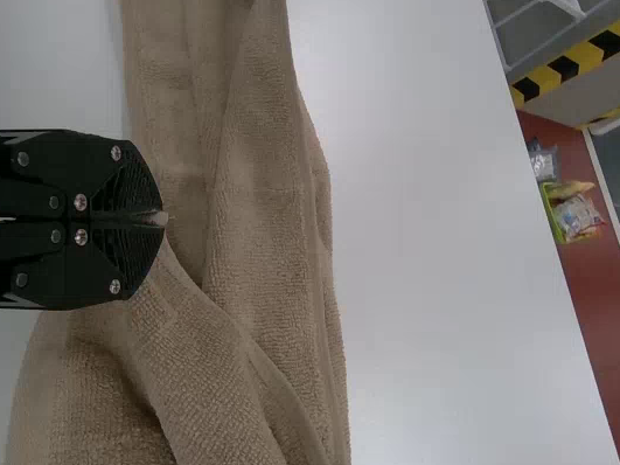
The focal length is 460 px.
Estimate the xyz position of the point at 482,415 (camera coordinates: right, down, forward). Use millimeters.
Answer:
(135, 143, 361)

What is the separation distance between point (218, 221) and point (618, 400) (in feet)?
8.044

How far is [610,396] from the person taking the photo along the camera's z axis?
2054 millimetres

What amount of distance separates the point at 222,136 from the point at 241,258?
8.0cm

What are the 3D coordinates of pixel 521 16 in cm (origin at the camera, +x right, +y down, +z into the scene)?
(102.1, -104.5, 216.3)

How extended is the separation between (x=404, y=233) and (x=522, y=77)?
2.189 metres

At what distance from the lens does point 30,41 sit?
0.817 ft

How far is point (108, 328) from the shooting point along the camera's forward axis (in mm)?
211

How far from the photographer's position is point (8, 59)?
0.791 feet

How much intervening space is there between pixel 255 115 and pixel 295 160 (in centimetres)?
4.0

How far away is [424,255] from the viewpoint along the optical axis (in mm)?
378

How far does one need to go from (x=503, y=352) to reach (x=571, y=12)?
1.997 meters

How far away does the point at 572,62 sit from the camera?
2.019m

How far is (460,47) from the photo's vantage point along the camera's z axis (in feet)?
1.671

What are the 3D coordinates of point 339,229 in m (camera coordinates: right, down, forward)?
(0.021, -0.002, 0.336)

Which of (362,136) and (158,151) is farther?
(362,136)

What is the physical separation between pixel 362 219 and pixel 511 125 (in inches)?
10.98

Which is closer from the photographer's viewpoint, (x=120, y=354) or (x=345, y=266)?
(x=120, y=354)

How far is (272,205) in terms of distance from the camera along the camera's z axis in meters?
0.283

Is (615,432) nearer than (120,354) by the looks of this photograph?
No

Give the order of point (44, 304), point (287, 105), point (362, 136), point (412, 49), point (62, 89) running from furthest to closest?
point (412, 49) → point (362, 136) → point (287, 105) → point (62, 89) → point (44, 304)

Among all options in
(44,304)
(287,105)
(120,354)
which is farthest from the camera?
(287,105)

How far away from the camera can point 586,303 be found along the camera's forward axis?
218.4 cm
